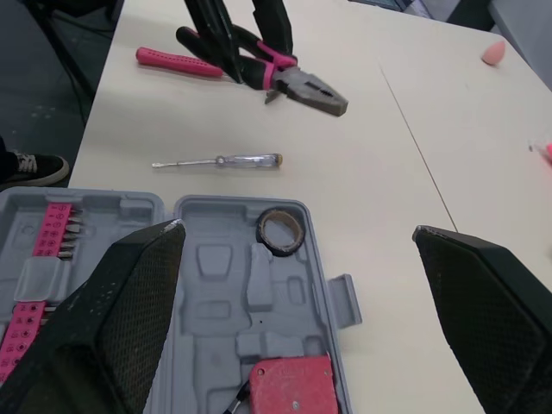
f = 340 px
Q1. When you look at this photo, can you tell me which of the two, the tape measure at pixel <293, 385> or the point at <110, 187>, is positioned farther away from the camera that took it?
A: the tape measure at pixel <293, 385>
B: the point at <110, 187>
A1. B

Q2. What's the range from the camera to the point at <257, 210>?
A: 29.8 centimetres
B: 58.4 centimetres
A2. A

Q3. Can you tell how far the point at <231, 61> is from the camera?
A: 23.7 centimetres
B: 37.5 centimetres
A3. A

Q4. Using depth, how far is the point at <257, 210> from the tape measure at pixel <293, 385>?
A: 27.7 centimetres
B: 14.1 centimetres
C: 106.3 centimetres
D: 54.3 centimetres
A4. B

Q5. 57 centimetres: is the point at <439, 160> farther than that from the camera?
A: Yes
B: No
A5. B

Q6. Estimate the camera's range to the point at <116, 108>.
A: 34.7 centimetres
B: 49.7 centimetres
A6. A

